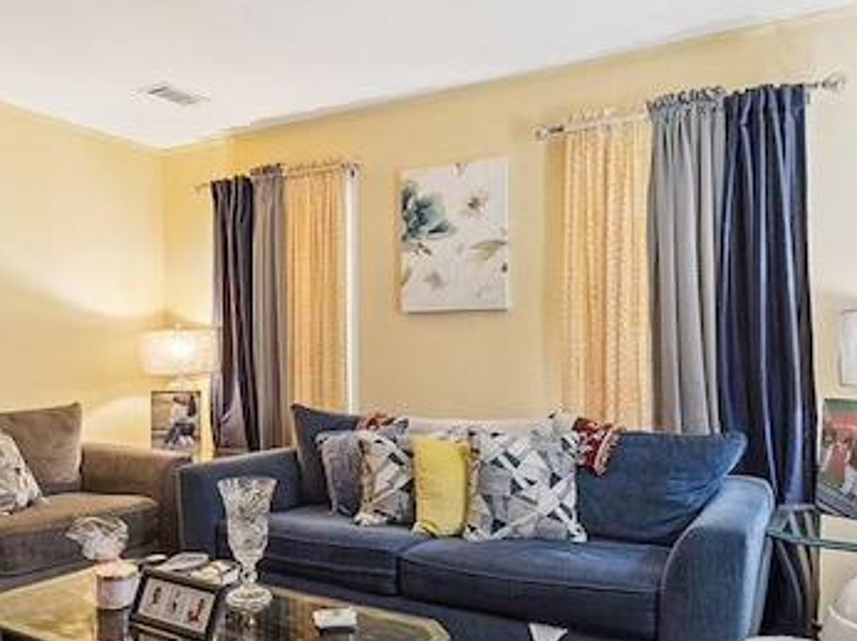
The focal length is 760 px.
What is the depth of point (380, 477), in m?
3.006
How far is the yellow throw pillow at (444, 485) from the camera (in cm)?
285.4
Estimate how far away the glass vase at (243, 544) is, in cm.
209.6
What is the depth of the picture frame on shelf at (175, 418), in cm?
436.3
